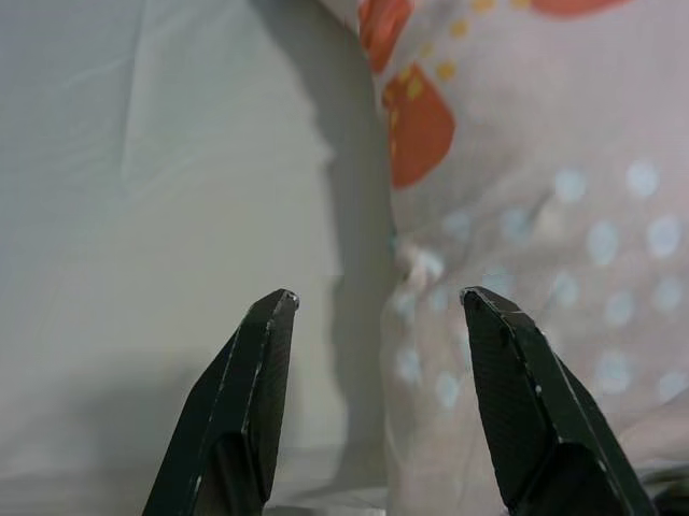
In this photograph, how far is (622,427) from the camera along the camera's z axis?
0.570ft

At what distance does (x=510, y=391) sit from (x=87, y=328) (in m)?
0.307

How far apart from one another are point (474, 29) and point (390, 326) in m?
0.148

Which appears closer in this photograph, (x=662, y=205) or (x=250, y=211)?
(x=662, y=205)

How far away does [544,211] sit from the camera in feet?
0.567

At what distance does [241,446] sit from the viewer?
7.0 cm

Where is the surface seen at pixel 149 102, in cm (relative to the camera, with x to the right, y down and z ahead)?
(-19.2, -14.7, 42.0)

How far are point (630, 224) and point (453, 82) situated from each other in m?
0.099

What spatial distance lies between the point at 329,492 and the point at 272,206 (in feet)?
0.669

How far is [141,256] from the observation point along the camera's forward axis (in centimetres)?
33.0

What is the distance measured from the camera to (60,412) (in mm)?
279

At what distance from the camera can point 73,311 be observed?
310 mm

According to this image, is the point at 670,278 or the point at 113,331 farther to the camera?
the point at 113,331

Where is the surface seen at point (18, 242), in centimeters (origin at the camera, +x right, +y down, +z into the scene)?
(-26.0, -1.0, 34.3)

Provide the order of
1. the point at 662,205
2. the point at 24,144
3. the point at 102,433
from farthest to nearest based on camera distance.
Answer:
the point at 24,144, the point at 102,433, the point at 662,205

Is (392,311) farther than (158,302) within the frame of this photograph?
No

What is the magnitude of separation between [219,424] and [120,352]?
0.266m

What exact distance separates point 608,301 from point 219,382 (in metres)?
0.152

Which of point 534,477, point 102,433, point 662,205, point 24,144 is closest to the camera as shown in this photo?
point 534,477

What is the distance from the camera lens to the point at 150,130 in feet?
1.309

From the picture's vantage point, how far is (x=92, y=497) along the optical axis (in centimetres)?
26.9

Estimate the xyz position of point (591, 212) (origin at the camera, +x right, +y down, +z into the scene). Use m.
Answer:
(0.094, -0.017, 0.168)

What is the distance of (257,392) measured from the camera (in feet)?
0.253
